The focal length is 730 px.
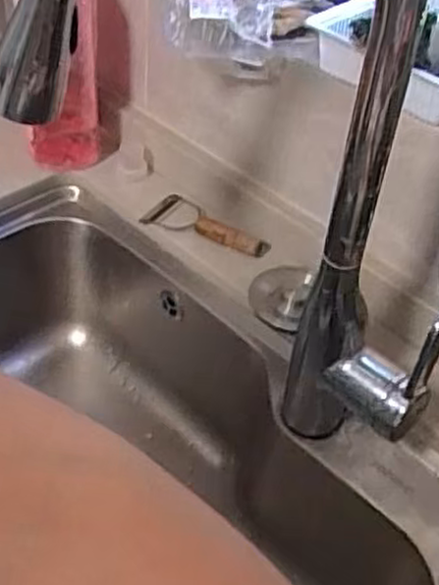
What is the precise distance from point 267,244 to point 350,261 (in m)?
0.26

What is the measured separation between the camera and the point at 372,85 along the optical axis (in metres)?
0.42

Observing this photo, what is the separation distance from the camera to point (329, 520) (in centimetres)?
57.6

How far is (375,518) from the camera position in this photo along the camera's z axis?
22.49 inches

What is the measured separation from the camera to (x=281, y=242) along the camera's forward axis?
742 mm

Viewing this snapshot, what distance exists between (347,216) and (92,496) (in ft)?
0.96

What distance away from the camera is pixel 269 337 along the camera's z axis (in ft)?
2.34

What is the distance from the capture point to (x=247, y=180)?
2.453ft

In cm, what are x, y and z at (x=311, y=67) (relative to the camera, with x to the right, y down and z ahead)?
(8.0, -19.6, 62.7)

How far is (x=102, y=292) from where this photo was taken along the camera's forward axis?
917 millimetres

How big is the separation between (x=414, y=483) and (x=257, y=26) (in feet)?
1.36

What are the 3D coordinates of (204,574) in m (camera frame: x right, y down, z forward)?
(-0.005, 0.097, 0.257)

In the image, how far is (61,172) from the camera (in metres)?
0.82

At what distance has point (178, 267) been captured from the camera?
30.43 inches

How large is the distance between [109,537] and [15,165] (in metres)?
0.63

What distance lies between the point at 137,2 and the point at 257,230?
272 millimetres

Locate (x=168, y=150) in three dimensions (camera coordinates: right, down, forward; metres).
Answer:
(-0.058, -0.162, 0.822)
